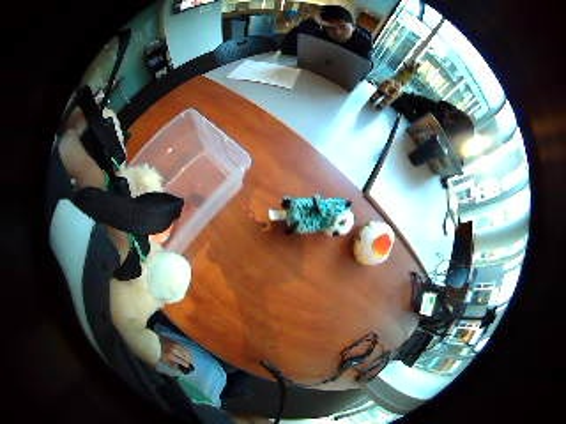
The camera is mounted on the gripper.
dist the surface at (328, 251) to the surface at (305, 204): 14cm
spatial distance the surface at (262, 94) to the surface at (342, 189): 43cm
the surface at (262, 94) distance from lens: 39cm
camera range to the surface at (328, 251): 31cm
